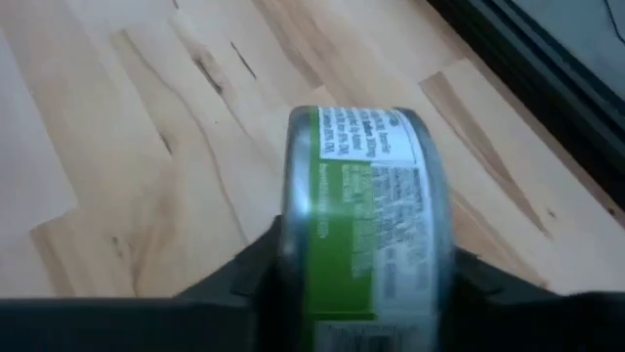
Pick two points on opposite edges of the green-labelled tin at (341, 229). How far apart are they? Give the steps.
Actual size ≈ 3.7 cm
Edge pixels: (281, 229), (451, 229)
Apparent size = 451 - 281 = 170 px
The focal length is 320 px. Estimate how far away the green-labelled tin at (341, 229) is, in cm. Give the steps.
Distance = focal length × actual size / apparent size = 320 × 3.7 / 170 = 7.0 cm
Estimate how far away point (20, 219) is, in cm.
13.6
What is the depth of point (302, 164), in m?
0.074
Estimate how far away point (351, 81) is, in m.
0.178
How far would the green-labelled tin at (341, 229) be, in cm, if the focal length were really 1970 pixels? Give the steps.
Distance = focal length × actual size / apparent size = 1970 × 3.7 / 170 = 42.9 cm
